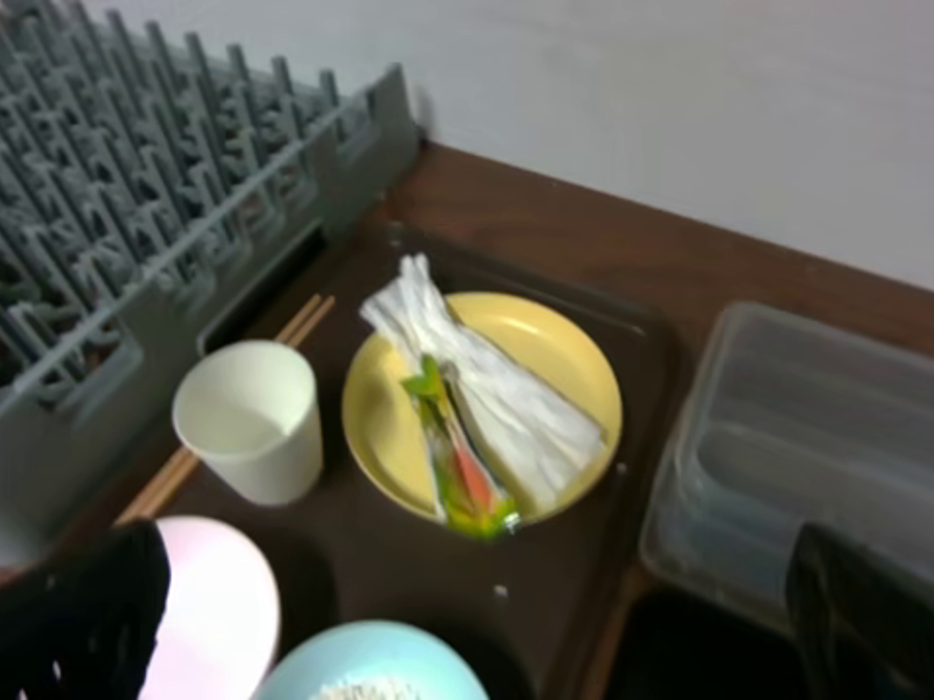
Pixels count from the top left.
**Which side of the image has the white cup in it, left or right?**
left

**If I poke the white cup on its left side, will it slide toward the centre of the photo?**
yes

